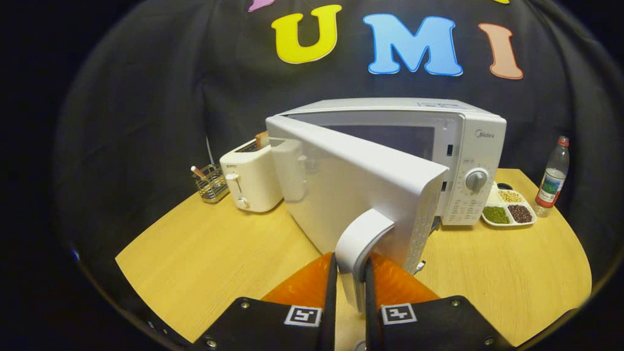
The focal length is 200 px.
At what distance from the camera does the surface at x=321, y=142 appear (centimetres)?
roughly 16.9 centimetres
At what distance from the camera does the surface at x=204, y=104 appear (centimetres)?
roughly 85.1 centimetres
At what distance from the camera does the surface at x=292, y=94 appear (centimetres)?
roughly 73.6 centimetres
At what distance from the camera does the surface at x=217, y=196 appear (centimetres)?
roughly 55.9 centimetres
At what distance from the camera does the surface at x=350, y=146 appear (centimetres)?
roughly 14.5 centimetres
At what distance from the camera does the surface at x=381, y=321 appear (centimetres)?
roughly 5.8 centimetres
